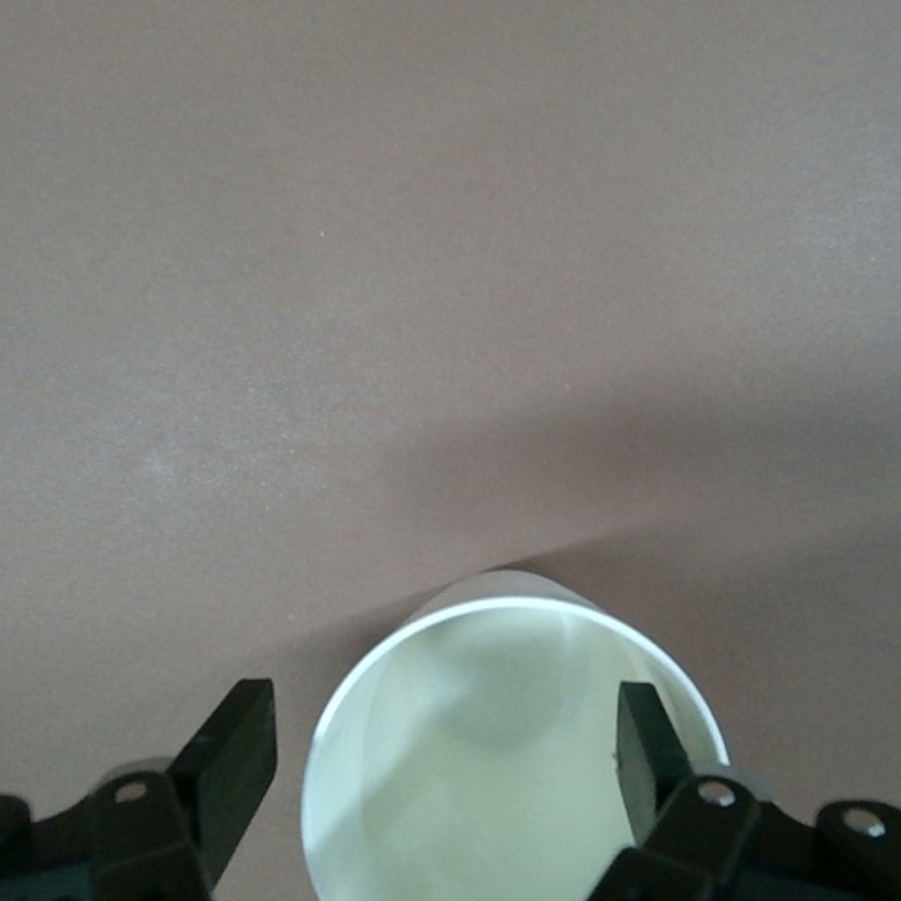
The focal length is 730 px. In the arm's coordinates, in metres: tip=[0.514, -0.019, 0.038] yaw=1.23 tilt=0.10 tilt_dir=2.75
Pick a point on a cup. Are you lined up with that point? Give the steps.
Cup: pixel (503, 791)
Where the gripper would land: (453, 680)
Offset right in the image ≈ 0.013 m
Offset up in the image ≈ -0.026 m
Image right, in the arm's axes = (cos(yaw), sin(yaw)) = (cos(1.23), sin(1.23)) = (0.334, 0.942)
Image up, in the arm's axes = (-sin(yaw), cos(yaw)) = (-0.942, 0.334)
Move = offset right × image right + offset up × image up = 0.013 × (0.334, 0.942) + (-0.026) × (-0.942, 0.334) = (0.029, 0.004) m
New position = tip + move = (0.514, -0.019) + (0.029, 0.004) = (0.543, -0.015) m
Length of the move = √(0.029² + 0.004²) = 0.029 m
Lined up (within 0.02 m)? 0.029 ≥ 0.02, so no
